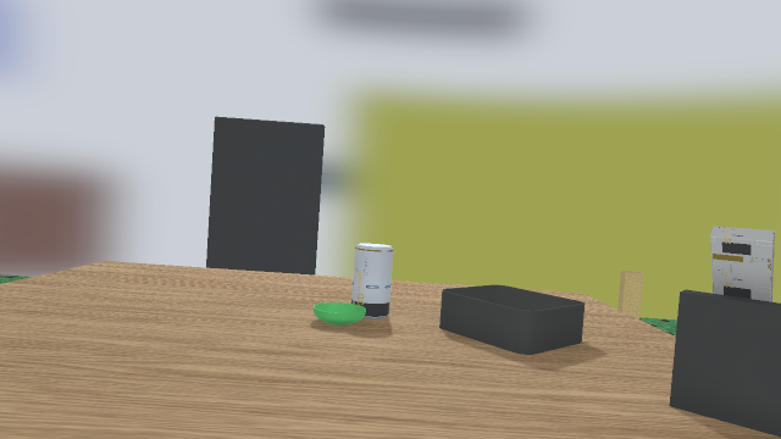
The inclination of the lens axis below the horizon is 2 degrees.
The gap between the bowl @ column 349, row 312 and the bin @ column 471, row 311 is 4.8 inches.
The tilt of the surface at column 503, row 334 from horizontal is 90 degrees.
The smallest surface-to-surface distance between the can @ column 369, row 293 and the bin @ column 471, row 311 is 3.7 inches.
